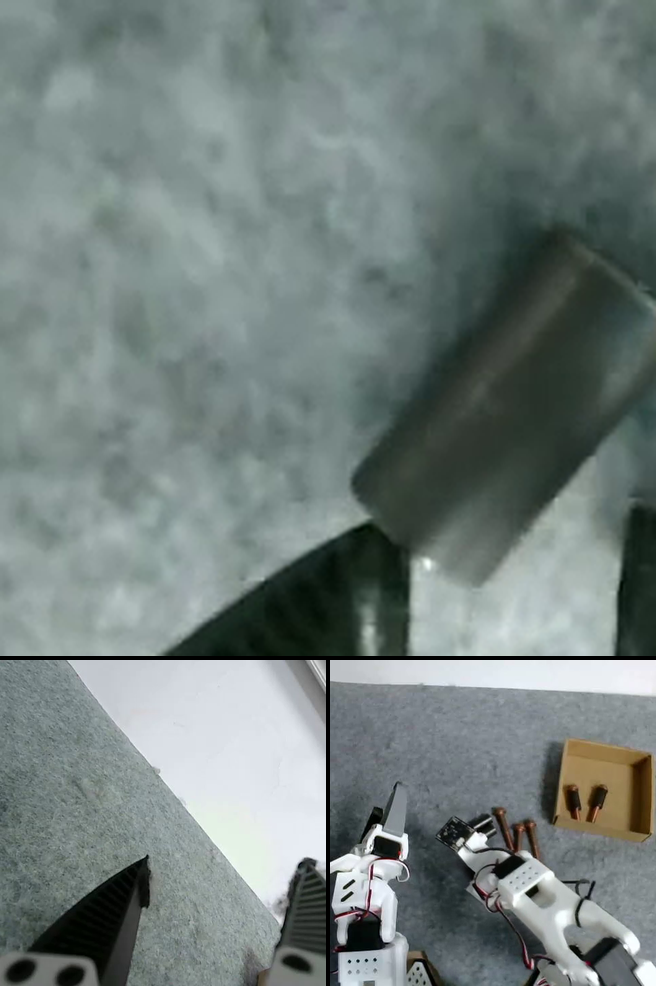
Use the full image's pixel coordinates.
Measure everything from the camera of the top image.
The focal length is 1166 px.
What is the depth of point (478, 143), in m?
0.12
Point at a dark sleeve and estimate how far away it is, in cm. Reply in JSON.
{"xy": [522, 405], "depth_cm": 11.5}
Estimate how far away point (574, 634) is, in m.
0.13
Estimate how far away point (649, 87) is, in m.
0.12
